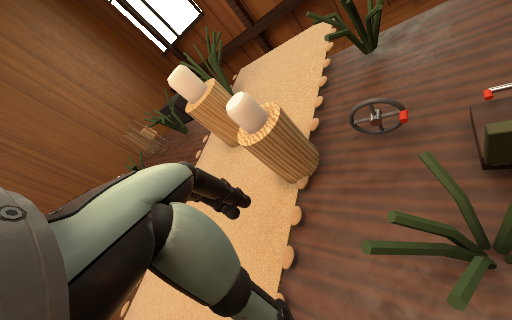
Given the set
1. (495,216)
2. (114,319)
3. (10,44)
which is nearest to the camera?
(495,216)

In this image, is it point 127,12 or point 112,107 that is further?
point 112,107

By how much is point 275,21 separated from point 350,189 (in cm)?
248.7

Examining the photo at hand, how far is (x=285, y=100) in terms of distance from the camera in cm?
98.3

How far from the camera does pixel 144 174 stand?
0.279 feet

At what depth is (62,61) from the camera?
9.630 feet

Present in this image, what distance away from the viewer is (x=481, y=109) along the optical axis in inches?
16.88

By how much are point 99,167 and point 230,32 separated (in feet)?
8.650

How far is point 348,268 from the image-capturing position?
0.477 meters

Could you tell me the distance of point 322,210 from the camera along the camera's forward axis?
59.1 cm

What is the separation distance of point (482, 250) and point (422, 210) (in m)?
0.120

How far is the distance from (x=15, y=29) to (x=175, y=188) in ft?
13.767

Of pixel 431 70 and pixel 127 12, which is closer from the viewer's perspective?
pixel 431 70

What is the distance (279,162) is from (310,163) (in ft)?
0.342

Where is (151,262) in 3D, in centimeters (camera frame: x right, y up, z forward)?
(-3.4, -3.3, 6.9)

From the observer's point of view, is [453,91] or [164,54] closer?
[453,91]

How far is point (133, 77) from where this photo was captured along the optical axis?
3.583 m

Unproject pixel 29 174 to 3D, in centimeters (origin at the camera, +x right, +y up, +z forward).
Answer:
(-270.4, -17.3, 257.7)

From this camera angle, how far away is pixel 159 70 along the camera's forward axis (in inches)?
154.61

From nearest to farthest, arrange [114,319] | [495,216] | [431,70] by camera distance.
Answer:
[495,216], [431,70], [114,319]

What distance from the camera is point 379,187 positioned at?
1.725ft

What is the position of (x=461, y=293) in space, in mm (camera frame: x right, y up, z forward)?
(185, -120, 195)

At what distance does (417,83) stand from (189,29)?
308.1 centimetres
